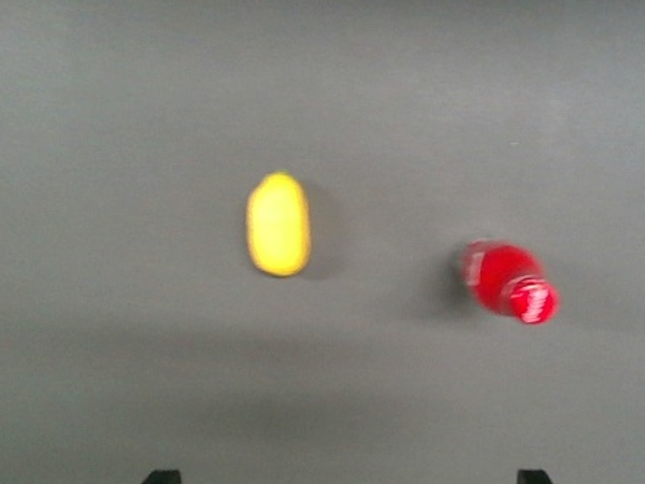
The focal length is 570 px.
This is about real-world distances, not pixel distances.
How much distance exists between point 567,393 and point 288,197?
0.317 m

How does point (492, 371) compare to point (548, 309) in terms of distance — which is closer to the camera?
point (548, 309)

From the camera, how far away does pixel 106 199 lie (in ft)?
1.735

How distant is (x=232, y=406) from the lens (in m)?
0.538

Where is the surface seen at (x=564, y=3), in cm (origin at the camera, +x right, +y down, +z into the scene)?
(20.6, -20.3, 47.8)

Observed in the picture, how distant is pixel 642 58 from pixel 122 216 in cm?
47.8

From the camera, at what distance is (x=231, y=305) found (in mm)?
528

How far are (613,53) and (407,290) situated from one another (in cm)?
27.2

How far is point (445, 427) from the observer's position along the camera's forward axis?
1.713 ft

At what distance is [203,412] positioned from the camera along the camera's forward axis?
1.774 ft

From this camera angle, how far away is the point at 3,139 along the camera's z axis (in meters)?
0.532

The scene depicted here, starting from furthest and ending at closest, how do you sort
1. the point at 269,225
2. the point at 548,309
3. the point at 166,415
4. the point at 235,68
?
the point at 166,415, the point at 235,68, the point at 269,225, the point at 548,309

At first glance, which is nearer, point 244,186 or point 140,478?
point 244,186

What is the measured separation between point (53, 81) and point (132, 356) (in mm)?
252

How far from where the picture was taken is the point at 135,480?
55.4 cm

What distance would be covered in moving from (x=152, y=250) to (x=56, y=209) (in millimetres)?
92

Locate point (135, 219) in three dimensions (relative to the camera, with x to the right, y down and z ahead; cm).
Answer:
(-16.6, -1.9, 52.8)

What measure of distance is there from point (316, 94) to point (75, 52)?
20.9 centimetres

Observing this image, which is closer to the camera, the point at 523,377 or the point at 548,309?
the point at 548,309

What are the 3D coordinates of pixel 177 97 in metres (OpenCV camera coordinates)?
(-0.124, -0.123, 0.514)

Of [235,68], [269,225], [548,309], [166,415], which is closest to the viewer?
[548,309]

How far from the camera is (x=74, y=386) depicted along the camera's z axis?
549 millimetres

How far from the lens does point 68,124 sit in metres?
0.525
